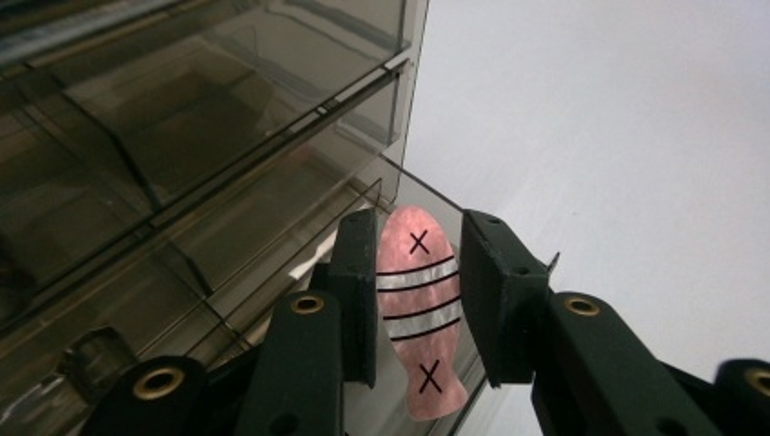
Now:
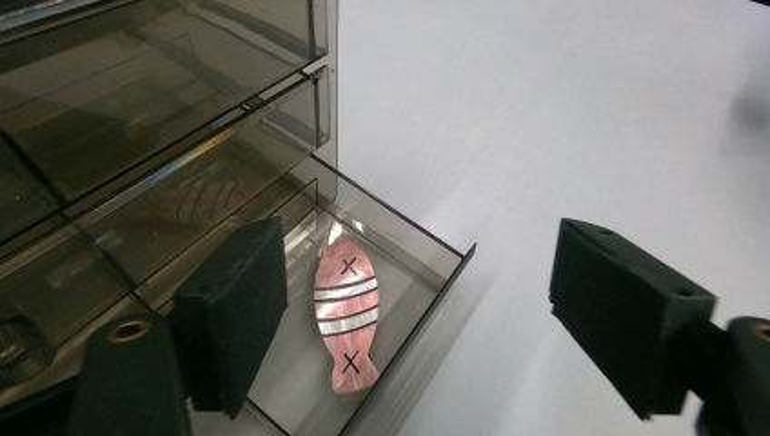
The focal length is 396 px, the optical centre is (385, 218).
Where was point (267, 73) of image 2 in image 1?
[348, 72]
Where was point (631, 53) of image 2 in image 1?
[694, 45]
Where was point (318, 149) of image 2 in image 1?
[388, 149]
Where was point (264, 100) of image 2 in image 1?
[340, 102]
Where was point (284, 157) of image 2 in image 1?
[350, 159]
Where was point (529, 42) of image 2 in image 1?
[584, 36]
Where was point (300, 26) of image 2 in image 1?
[388, 15]
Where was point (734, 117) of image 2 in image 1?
out of view
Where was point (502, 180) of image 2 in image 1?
[565, 182]
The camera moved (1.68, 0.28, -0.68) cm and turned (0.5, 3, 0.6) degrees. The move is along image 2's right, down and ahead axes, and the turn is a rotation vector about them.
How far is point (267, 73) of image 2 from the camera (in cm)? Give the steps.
Same point in image 1: (348, 72)
Lens distortion: small
Corrected for the turn = (348, 72) rotated by (-0.5, -3, -0.6) degrees = (326, 76)
Disparity in x = 326 − 267 = 59 px
Pixels from centre = 326 − 385 = -59 px
Depth = (focal length × move right − pixels from centre × move ahead) / disparity = (396 × 1.68 − (-59) × (-0.68)) / 59 = (665.28 − 40.12) / 59 = 625.16 / 59 = 10.6 cm
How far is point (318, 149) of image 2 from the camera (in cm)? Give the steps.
Same point in image 1: (388, 149)
Lens distortion: small
Corrected for the turn = (388, 149) rotated by (-0.5, -3, -0.6) degrees = (367, 153)
Disparity in x = 367 − 318 = 49 px
Pixels from centre = 367 − 385 = -18 px
Depth = (focal length × move right − pixels from centre × move ahead) / disparity = (396 × 1.68 − (-18) × (-0.68)) / 49 = (665.28 − 12.24) / 49 = 653.04 / 49 = 13.3 cm
